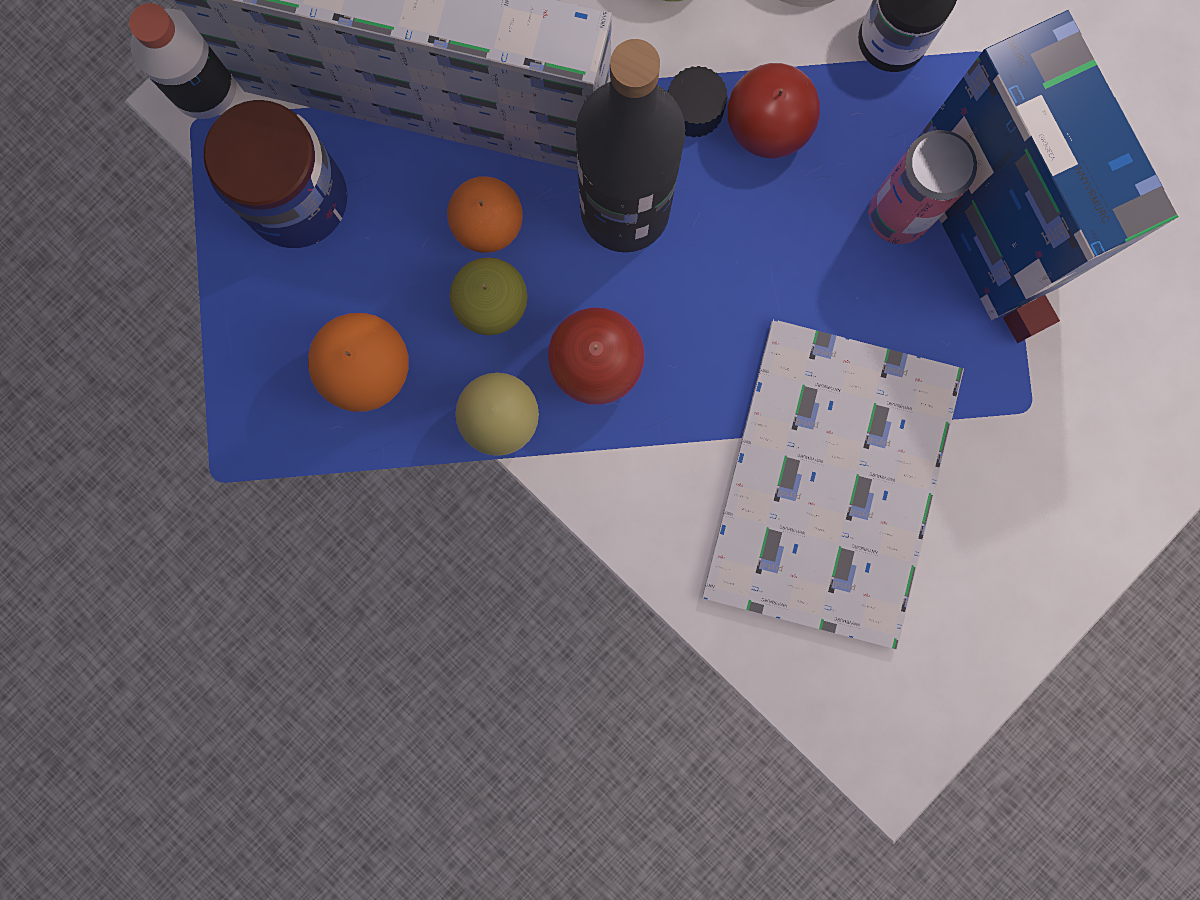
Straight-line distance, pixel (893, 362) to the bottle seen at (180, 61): 62 cm.
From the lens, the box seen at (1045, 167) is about 81 cm away.
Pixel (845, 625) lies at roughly 98 cm from the camera.
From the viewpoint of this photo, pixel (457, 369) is 101 cm away.
